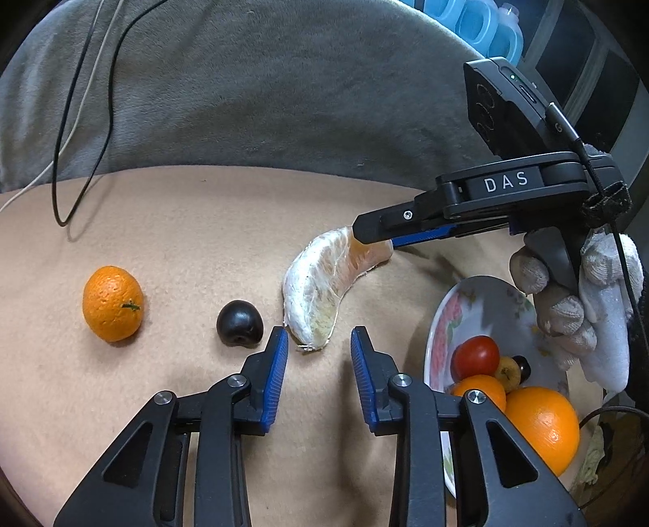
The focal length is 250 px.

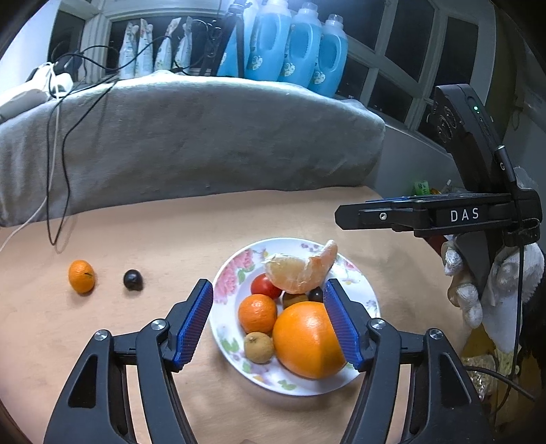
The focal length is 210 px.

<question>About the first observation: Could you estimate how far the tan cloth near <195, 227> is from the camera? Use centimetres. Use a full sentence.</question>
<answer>From where the picture was taken, the tan cloth near <195, 227> is about 15.1 centimetres away.</answer>
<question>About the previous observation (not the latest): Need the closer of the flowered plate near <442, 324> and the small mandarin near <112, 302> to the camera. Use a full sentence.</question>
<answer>Comparing the flowered plate near <442, 324> and the small mandarin near <112, 302>, the smaller distance from the camera belongs to the small mandarin.</answer>
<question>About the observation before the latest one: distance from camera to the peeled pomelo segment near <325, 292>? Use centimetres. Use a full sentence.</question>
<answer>The camera is separated from the peeled pomelo segment near <325, 292> by 13.5 centimetres.</answer>
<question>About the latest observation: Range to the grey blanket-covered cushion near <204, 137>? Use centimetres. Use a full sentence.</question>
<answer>The camera is separated from the grey blanket-covered cushion near <204, 137> by 27.4 centimetres.</answer>
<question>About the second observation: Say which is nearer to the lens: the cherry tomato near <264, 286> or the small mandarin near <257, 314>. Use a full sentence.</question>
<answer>Between the cherry tomato near <264, 286> and the small mandarin near <257, 314>, the one closer to the camera is the small mandarin.</answer>
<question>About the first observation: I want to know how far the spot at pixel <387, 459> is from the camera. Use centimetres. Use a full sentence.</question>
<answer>The range from the camera to the spot at pixel <387, 459> is 10.1 centimetres.</answer>
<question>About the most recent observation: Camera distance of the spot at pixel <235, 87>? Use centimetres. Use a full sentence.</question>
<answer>The spot at pixel <235, 87> appears at a camera distance of 24.5 centimetres.</answer>
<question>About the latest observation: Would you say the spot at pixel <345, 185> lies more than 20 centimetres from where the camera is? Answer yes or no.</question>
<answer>yes</answer>
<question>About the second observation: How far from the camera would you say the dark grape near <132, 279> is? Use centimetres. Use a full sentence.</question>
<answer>The dark grape near <132, 279> sits 18.2 centimetres from the camera.</answer>
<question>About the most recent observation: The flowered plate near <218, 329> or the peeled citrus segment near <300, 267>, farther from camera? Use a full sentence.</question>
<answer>Between the flowered plate near <218, 329> and the peeled citrus segment near <300, 267>, the more distant from the lens is the peeled citrus segment.</answer>
